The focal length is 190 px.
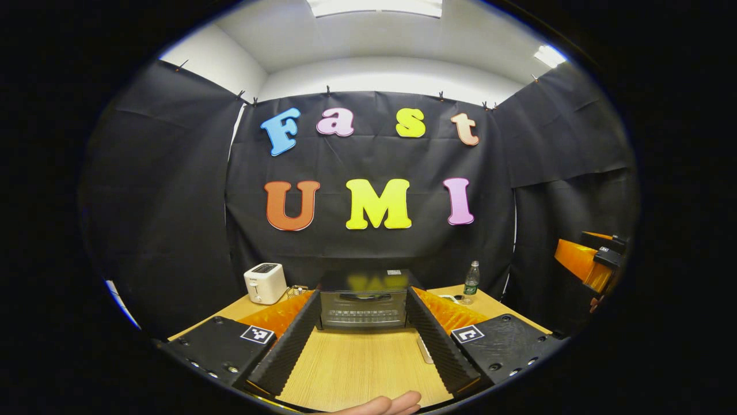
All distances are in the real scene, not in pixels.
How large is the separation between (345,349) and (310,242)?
621mm

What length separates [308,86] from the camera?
3.252ft

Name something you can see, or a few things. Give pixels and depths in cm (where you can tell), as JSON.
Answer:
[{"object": "glass door", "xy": [364, 299]}, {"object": "light wooden table", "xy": [357, 369]}, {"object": "green label", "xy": [471, 290], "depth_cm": 55.9}, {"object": "white two-slot toaster", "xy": [264, 283], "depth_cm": 56.4}]

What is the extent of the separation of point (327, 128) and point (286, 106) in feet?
1.201

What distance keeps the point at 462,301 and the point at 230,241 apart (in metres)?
1.189

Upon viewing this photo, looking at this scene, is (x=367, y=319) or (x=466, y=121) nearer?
(x=367, y=319)

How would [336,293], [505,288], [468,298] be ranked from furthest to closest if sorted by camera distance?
[505,288]
[468,298]
[336,293]

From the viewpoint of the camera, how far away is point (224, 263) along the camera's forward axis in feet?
2.447

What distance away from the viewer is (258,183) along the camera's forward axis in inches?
34.50

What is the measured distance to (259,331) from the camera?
6.1cm

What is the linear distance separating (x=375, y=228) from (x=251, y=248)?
688mm

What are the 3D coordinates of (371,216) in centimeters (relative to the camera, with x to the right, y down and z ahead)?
(2.5, 2.8, 92.1)

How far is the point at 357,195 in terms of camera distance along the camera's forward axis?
924mm

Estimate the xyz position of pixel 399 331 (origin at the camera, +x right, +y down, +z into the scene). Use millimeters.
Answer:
(105, 437, 469)

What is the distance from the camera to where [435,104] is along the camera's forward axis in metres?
0.960

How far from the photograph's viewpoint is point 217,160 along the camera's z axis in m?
0.710

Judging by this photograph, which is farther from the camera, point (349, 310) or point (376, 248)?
point (376, 248)

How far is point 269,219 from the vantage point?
0.878 m
